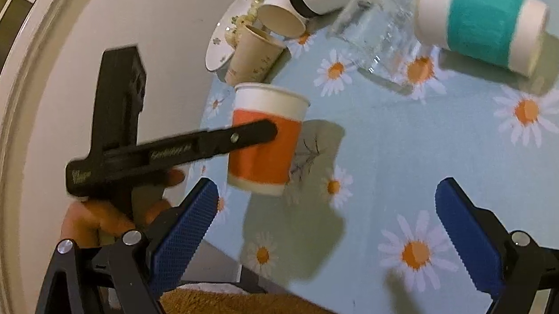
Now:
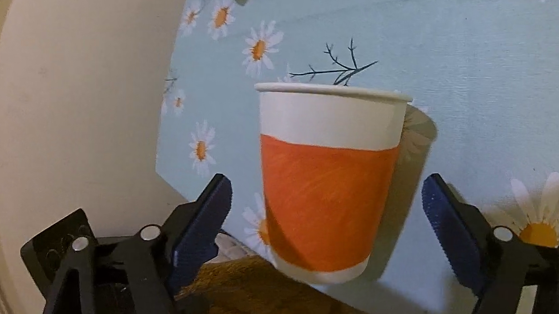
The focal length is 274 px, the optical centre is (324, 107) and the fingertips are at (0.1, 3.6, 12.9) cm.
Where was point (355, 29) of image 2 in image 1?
[318, 127]
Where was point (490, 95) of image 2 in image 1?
[389, 167]
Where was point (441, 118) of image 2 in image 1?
[362, 181]
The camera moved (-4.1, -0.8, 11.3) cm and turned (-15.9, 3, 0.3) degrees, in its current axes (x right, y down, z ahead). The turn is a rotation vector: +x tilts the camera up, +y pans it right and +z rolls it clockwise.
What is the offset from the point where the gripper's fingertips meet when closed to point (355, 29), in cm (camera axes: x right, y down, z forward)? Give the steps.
Match in image 1: (318, 127)
Lens distortion: small
Without the rotation = (318, 127) rotated by (15.9, -3, -0.3) degrees = (303, 50)
Disparity in x = 303 − 355 = -52 px
Pixels from centre = 303 − 324 = -21 px
Depth = (focal length × move right − pixels from centre × move ahead) / disparity = (274 × (-4.1) − (-21) × 11.3) / (-52) = (-1123.4 − (-237.3)) / (-52) = -886.1 / (-52) = 17.0 cm
Right of the camera ≈ 2.0 cm
Down from the camera ≈ -5.0 cm
Offset = (right, down, depth) − fingertips = (2.0, -5.0, 17.0) − (0.1, 3.6, 12.9) = (1.9, -8.6, 4.1) cm
Between the fingers? no
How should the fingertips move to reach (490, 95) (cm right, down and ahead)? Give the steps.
Match in image 1: (389, 167)
Lens distortion: too large to triangulate
Estimated depth ≈ 11.6 cm
Right of the camera ≈ 8.1 cm
Down from the camera ≈ -0.6 cm
Offset = (right, down, depth) − fingertips = (8.1, -0.6, 11.6) − (0.1, 3.6, 12.9) = (8.0, -4.2, -1.3) cm
Between the fingers? no
